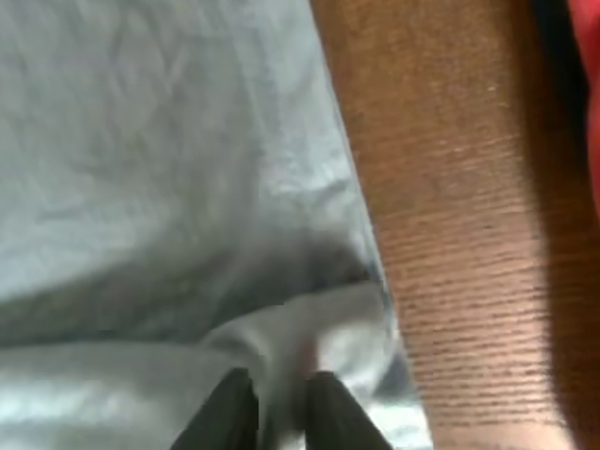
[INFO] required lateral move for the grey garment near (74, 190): left
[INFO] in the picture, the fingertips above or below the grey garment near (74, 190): below
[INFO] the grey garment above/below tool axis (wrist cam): up: 17 mm
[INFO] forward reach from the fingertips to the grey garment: 59 mm
